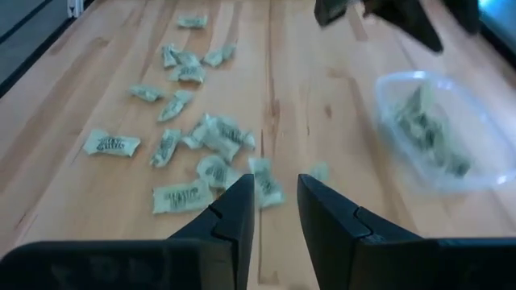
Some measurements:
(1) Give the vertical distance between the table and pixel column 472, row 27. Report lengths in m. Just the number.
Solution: 0.117
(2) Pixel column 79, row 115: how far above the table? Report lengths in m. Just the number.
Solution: 0.000
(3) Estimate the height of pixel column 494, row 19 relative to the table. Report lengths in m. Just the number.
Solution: 0.016
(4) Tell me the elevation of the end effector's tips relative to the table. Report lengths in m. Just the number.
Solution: 0.136
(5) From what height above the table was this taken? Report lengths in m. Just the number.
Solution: 0.233
